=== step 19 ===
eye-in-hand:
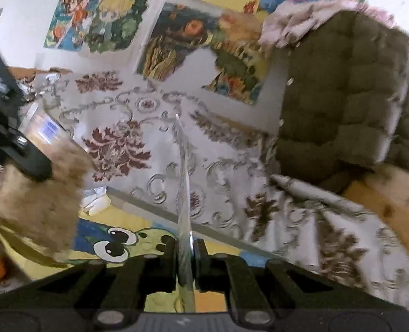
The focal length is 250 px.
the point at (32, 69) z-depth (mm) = 777
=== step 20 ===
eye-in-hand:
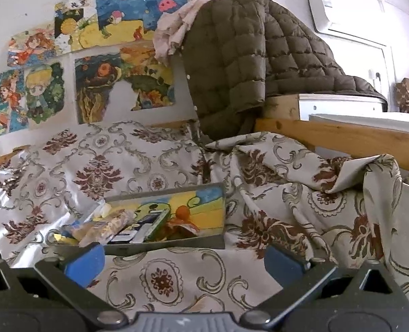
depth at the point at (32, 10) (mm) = 1013
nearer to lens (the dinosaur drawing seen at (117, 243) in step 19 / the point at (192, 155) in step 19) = dinosaur drawing seen at (117, 243) in step 19
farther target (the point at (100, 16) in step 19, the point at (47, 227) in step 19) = point at (100, 16) in step 19
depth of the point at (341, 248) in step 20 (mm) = 293
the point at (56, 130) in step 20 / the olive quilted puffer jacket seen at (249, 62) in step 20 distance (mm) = 1054
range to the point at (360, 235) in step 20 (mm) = 271
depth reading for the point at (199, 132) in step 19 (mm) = 645
